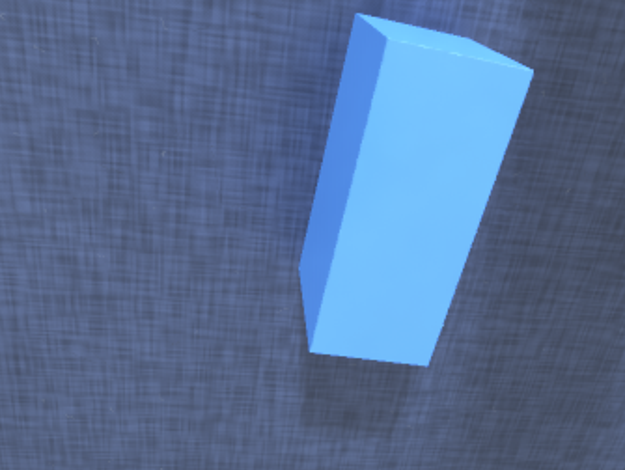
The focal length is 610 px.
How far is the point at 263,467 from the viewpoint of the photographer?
0.354 meters

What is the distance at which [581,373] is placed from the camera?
0.343m

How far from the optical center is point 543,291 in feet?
1.040

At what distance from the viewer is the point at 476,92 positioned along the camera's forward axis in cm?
19.7

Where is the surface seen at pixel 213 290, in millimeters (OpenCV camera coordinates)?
(-48, 27, 301)

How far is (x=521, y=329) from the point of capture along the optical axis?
326mm

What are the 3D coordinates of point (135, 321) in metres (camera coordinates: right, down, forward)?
(-0.088, 0.043, 0.305)

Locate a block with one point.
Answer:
[403,187]

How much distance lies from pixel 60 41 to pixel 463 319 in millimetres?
228

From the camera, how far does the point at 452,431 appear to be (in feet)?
1.163

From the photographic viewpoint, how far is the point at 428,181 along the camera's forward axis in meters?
0.209

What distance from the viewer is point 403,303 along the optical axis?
23.0 centimetres
